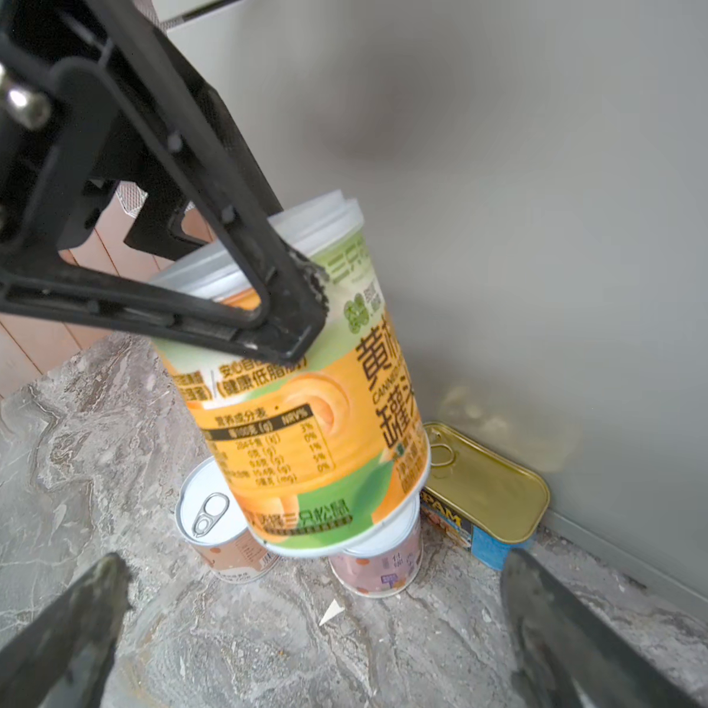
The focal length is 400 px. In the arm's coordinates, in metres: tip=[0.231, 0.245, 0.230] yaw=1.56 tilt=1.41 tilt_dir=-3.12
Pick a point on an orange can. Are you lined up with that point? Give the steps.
Orange can: at (323, 422)
Spot straight below the gripper: below the image
Error right in the image ≈ 0.010 m
Error up in the image ≈ 0.024 m
Image right, in the arm's axes = (cos(yaw), sin(yaw)) = (cos(1.56), sin(1.56)) = (0.011, 1.000)
Image up, in the arm's axes = (-sin(yaw), cos(yaw)) = (-1.000, 0.011)
Move = error right × image right + error up × image up = 0.010 × (0.011, 1.000) + 0.024 × (-1.000, 0.011) = (-0.024, 0.010) m
New position = tip + move = (0.231, 0.245) + (-0.024, 0.010) = (0.207, 0.255) m
Distance to move = √((-0.024)² + 0.010²) = 0.026 m
Lined up (within 0.02 m)? 0.026 ≥ 0.02, so no
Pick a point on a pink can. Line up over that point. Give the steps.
Pink can: at (377, 564)
Spot straight below the gripper: below the image
Error right in the image ≈ 0.010 m
Error up in the image ≈ 0.082 m
Image right, in the arm's axes = (cos(yaw), sin(yaw)) = (cos(1.56), sin(1.56)) = (0.011, 1.000)
Image up, in the arm's axes = (-sin(yaw), cos(yaw)) = (-1.000, 0.011)
Move = error right × image right + error up × image up = 0.010 × (0.011, 1.000) + 0.082 × (-1.000, 0.011) = (-0.082, 0.011) m
New position = tip + move = (0.231, 0.245) + (-0.082, 0.011) = (0.149, 0.256) m
Distance to move = √((-0.082)² + 0.011²) = 0.083 m
Already lined up (within 0.02 m)? 0.083 ≥ 0.02, so no
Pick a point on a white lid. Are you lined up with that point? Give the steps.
White lid: at (310, 226)
Spot straight below the gripper: below the image
Error right in the image ≈ 0.014 m
Error up in the image ≈ 0.053 m
Image right, in the arm's axes = (cos(yaw), sin(yaw)) = (cos(1.56), sin(1.56)) = (0.011, 1.000)
Image up, in the arm's axes = (-sin(yaw), cos(yaw)) = (-1.000, 0.011)
Move = error right × image right + error up × image up = 0.014 × (0.011, 1.000) + 0.053 × (-1.000, 0.011) = (-0.053, 0.015) m
New position = tip + move = (0.231, 0.245) + (-0.053, 0.015) = (0.178, 0.260) m
Distance to move = √((-0.053)² + 0.015²) = 0.055 m
Lined up (within 0.02 m)? 0.055 ≥ 0.02, so no
